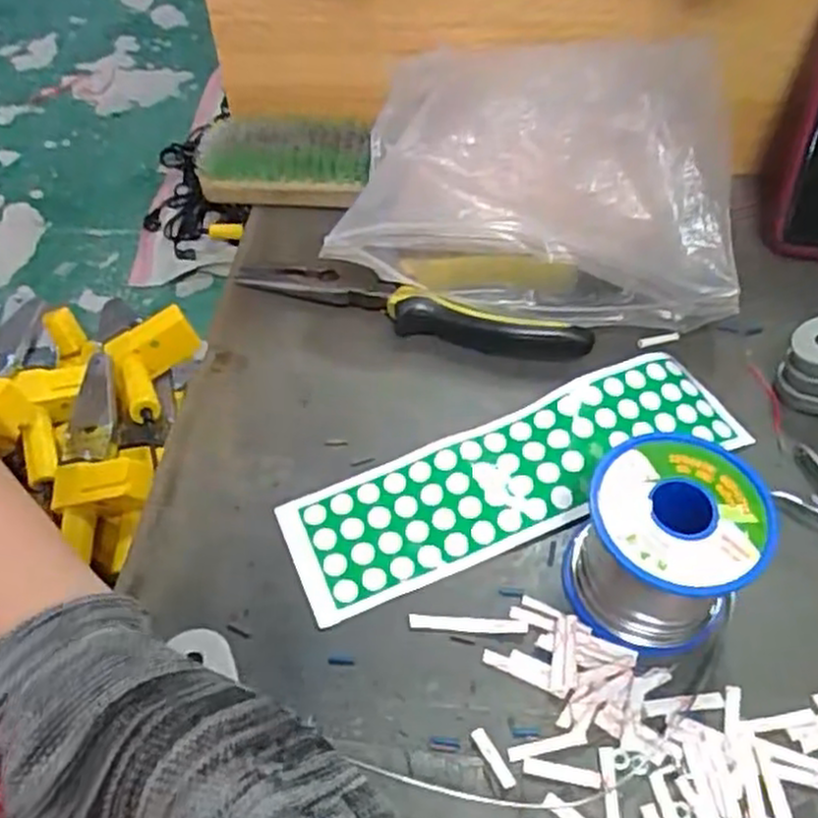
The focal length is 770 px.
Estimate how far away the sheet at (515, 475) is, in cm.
35.3
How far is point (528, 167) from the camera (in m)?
0.366
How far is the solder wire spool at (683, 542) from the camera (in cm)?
30.2
